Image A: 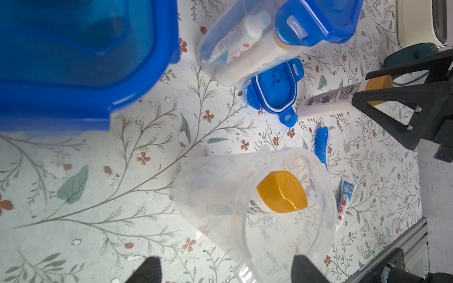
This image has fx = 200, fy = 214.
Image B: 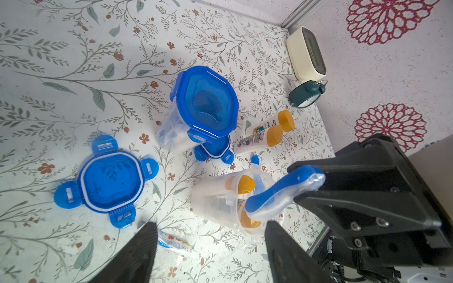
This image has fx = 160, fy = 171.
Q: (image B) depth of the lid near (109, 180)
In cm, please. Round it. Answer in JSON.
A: {"result_cm": 24}
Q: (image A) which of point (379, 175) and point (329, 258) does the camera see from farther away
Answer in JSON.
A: {"result": "point (379, 175)"}
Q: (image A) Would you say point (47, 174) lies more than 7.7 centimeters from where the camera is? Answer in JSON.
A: {"result": true}
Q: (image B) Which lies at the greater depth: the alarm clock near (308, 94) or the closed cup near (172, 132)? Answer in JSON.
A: {"result": "alarm clock"}
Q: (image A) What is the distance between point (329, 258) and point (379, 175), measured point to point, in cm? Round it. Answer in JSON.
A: {"result_cm": 23}
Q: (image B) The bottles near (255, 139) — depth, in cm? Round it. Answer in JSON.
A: {"result_cm": 33}
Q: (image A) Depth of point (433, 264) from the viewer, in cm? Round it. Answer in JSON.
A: {"result_cm": 60}
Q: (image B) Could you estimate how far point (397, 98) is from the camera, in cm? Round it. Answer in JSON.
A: {"result_cm": 52}
